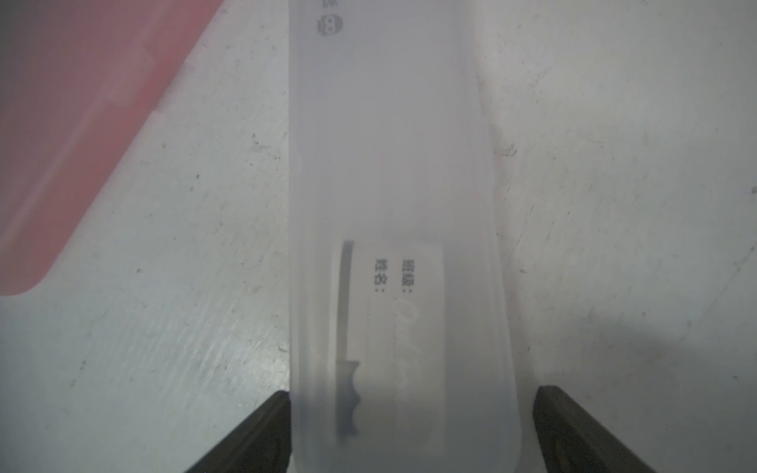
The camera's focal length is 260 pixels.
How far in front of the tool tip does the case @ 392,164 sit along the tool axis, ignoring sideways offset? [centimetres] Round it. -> approx. 5 centimetres
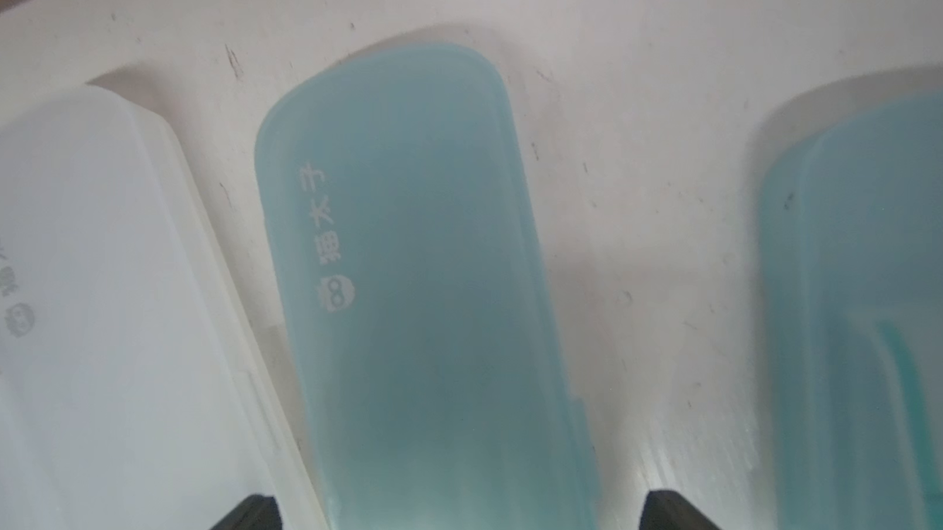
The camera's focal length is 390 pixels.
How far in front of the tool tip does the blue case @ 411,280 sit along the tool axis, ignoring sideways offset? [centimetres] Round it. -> approx. 4 centimetres
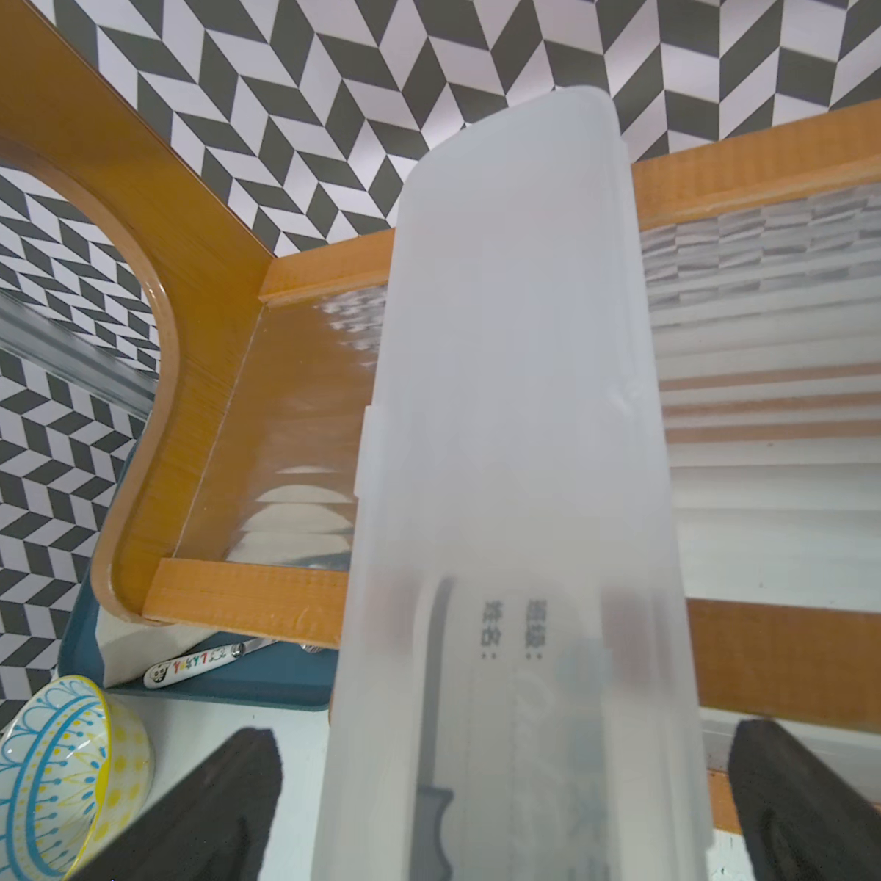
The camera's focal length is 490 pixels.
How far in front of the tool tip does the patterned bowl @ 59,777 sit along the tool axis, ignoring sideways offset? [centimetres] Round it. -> approx. 15 centimetres
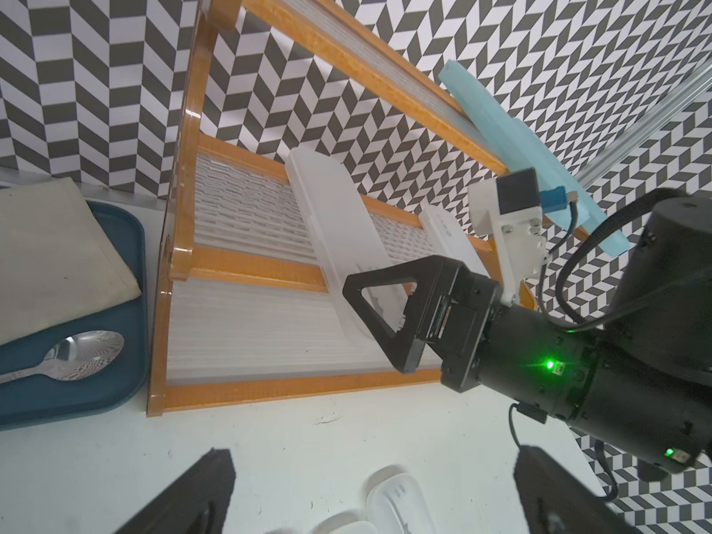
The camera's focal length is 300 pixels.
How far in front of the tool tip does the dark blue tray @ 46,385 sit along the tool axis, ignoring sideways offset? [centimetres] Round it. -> approx. 12 centimetres
